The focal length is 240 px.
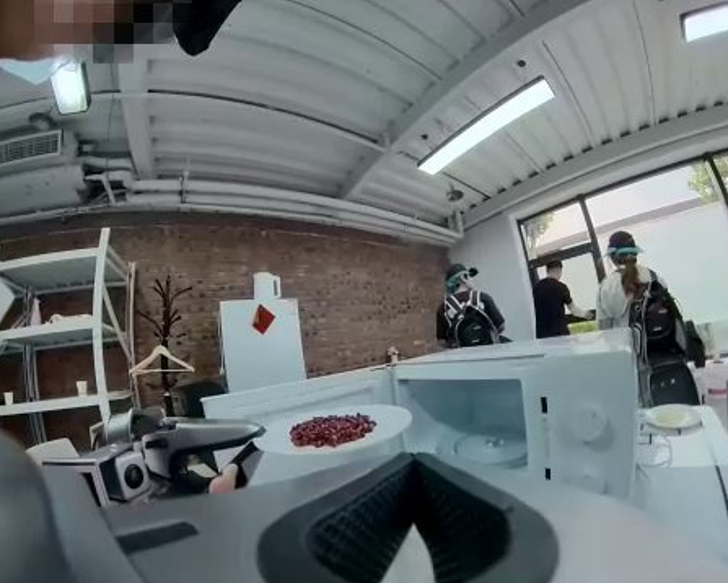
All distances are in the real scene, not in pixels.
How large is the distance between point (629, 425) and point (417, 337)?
2809mm

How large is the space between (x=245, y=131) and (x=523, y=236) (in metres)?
3.127

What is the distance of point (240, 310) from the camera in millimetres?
1531

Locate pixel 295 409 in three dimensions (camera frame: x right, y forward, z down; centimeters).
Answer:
(-11.7, 37.4, 18.7)

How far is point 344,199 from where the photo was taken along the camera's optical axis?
2547 mm

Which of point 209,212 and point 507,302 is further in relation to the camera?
point 507,302

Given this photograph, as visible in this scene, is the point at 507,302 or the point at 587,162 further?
the point at 507,302

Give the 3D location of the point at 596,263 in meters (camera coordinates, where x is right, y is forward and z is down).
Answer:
(2.455, 1.935, -0.410)

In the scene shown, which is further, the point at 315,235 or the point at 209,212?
the point at 315,235

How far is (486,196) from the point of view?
2854 mm

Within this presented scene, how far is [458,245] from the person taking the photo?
338.6cm

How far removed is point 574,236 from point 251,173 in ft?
11.255

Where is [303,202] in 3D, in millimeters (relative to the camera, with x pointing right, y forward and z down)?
(-566, 2284, -819)

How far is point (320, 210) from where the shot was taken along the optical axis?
2.404 m

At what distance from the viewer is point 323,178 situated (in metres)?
2.467

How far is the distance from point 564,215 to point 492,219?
2.978 feet

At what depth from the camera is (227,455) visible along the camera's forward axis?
315mm

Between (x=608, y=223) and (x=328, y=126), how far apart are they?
2.875 metres

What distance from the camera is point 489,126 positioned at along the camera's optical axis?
1408mm

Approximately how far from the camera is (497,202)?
2768mm

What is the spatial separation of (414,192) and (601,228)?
217.6 centimetres
